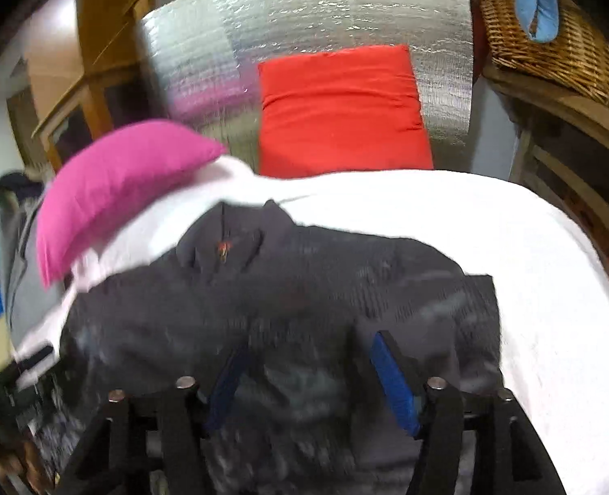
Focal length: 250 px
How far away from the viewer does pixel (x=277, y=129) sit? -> The camera is 22.0 inches from pixel (x=277, y=129).
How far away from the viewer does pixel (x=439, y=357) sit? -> The camera is 5.8 inches from pixel (x=439, y=357).
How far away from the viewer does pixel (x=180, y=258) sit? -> The camera is 12.7 inches from pixel (x=180, y=258).
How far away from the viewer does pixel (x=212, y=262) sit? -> The camera is 12.0 inches from pixel (x=212, y=262).
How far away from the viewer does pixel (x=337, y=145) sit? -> The camera is 20.5 inches from pixel (x=337, y=145).
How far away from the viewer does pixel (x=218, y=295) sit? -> The camera is 10.3 inches from pixel (x=218, y=295).
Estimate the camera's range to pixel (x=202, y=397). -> 2.6 inches from the camera.
